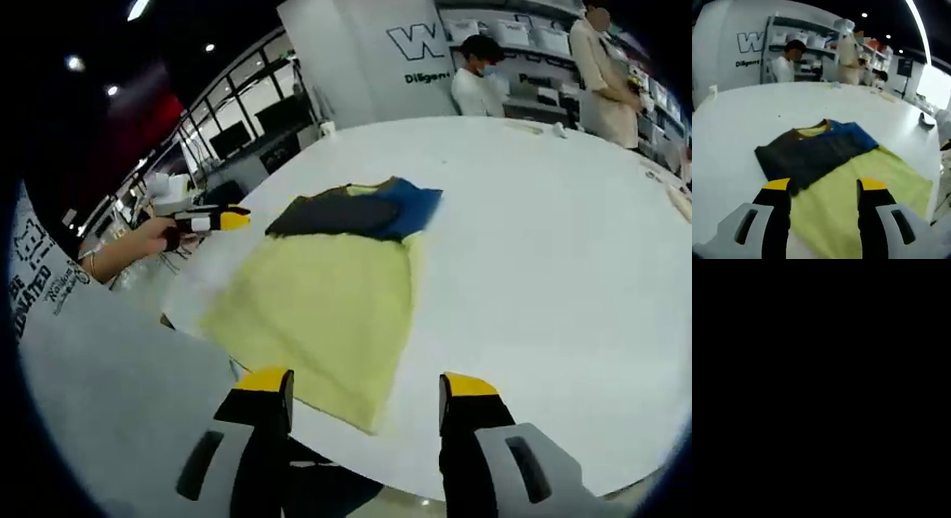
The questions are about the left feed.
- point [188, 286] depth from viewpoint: 47.7 centimetres
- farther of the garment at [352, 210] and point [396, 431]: the garment at [352, 210]
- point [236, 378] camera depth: 28.0 centimetres
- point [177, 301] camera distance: 44.5 centimetres
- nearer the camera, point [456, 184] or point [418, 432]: point [418, 432]
